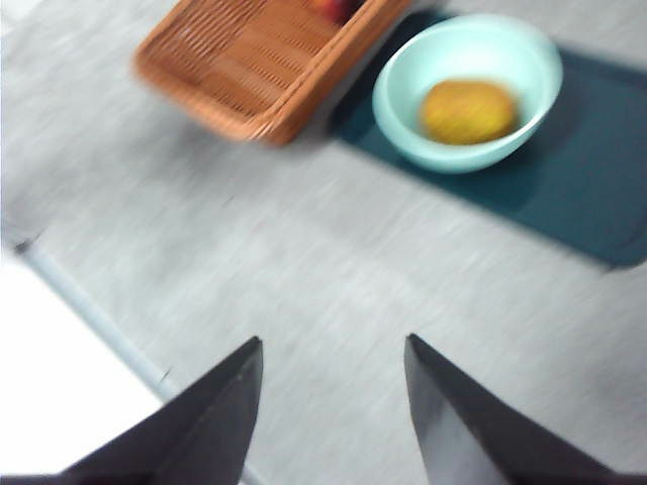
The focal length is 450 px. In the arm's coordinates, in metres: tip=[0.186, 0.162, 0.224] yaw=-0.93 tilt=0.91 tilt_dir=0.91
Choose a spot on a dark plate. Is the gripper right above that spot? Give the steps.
Dark plate: pixel (596, 193)
Spot straight below the gripper: (430, 429)
Offset right in the picture: about 0.130 m
Offset up in the picture: about 0.150 m
Picture right, in the arm's axes = (cos(yaw), sin(yaw)) = (cos(-0.93), sin(-0.93)) = (0.598, -0.802)
Picture up, in the arm's axes = (-sin(yaw), cos(yaw)) = (0.802, 0.598)
Move = offset right * picture right + offset up * picture up = 0.130 * (0.598, -0.802) + 0.150 * (0.802, 0.598) = (0.198, -0.015) m
Goal = tip + move = (0.186, 0.162) + (0.198, -0.015) = (0.384, 0.147) m
Length of the move = sqrt(0.198^2 + (-0.015)^2) = 0.199 m
Lined up (within 0.02 m)? 0.199 >= 0.02, so no
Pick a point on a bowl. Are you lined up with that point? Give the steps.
Bowl: pixel (445, 63)
Spot straight below the gripper: (430, 429)
Offset right in the picture: about 0.042 m
Offset up in the picture: about 0.268 m
Picture right, in the arm's axes = (cos(yaw), sin(yaw)) = (cos(-0.93), sin(-0.93)) = (0.598, -0.802)
Picture up, in the arm's axes = (-sin(yaw), cos(yaw)) = (0.802, 0.598)
Move = offset right * picture right + offset up * picture up = 0.042 * (0.598, -0.802) + 0.268 * (0.802, 0.598) = (0.240, 0.127) m
Goal = tip + move = (0.186, 0.162) + (0.240, 0.127) = (0.426, 0.289) m
Length of the move = sqrt(0.240^2 + 0.127^2) = 0.272 m
Lined up (within 0.02 m)? 0.272 >= 0.02, so no
